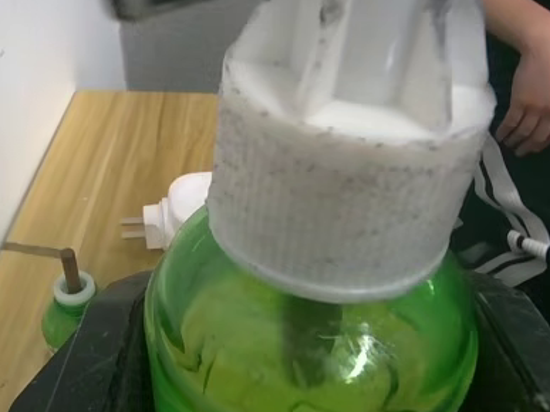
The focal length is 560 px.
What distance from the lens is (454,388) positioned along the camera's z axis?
0.07 metres

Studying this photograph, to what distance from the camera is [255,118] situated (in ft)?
0.17

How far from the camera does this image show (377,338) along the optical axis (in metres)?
0.06

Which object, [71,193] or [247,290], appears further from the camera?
[71,193]

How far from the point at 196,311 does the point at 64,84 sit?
0.50 m

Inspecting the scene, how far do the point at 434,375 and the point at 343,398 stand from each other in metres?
0.01

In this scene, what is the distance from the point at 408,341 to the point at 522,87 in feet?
2.20

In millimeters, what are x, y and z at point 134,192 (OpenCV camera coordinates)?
(-107, -10, 424)

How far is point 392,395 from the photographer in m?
0.06

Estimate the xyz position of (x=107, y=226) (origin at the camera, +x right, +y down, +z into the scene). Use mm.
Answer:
(-118, 14, 390)

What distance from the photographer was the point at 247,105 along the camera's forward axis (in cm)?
5.3

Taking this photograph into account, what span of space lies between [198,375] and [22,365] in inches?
10.96

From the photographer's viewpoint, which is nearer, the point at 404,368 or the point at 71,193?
the point at 404,368

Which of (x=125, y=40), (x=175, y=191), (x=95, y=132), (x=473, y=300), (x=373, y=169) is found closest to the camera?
(x=373, y=169)

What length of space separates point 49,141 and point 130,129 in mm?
69

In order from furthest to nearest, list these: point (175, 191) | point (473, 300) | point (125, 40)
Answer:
point (125, 40) → point (175, 191) → point (473, 300)

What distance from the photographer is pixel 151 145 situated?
0.48 m

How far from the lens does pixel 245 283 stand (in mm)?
60

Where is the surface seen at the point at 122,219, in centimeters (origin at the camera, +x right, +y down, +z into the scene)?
(-10.8, 0.9, 39.4)

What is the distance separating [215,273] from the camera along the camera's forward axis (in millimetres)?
62

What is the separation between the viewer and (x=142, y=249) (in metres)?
0.37

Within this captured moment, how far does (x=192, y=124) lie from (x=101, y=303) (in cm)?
44.7
